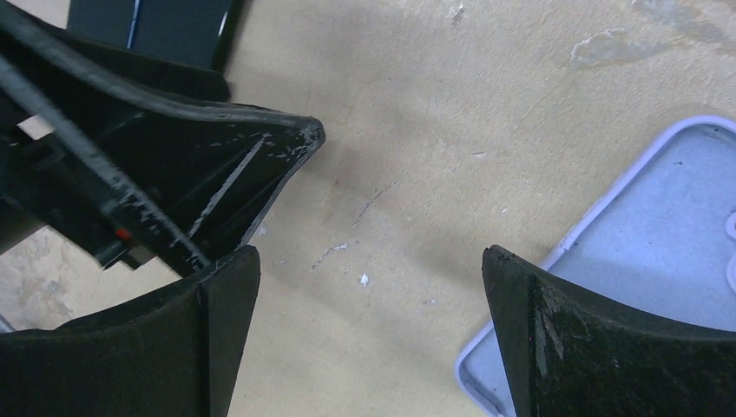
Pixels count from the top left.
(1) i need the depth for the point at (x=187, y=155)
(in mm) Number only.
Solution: 125
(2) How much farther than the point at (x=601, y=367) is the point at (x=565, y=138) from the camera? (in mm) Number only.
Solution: 86
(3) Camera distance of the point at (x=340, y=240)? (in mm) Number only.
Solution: 207
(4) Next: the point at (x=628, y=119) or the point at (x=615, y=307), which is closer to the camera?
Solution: point at (x=615, y=307)
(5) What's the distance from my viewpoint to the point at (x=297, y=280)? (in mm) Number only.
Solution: 222
